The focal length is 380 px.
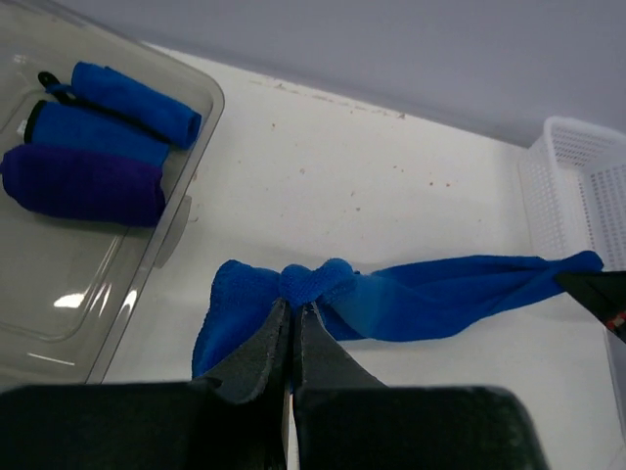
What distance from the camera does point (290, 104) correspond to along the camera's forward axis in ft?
2.052

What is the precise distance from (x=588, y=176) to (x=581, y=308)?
29.8cm

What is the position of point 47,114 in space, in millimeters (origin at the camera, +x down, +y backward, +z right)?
(-147, -447, -323)

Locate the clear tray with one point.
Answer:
(59, 313)

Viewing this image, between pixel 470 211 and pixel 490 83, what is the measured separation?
0.221m

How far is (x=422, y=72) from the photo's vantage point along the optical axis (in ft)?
2.036

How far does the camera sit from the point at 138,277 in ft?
1.315

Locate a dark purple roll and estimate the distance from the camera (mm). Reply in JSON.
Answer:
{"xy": [83, 187], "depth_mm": 413}

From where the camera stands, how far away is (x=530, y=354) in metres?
0.659

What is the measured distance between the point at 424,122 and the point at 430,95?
0.056 m

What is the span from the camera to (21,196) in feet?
1.321

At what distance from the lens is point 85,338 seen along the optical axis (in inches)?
17.41

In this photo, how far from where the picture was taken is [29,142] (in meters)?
0.437

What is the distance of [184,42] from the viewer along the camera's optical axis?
569 millimetres

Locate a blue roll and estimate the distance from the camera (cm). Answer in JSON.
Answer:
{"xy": [138, 98], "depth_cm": 48.4}

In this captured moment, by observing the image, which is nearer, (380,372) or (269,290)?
(269,290)

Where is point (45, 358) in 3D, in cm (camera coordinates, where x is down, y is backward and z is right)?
(13.6, -42.4, -30.8)

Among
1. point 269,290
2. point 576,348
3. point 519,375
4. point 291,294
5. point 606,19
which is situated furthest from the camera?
point 576,348

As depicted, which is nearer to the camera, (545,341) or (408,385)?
(408,385)

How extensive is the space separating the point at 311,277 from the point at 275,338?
0.175 feet
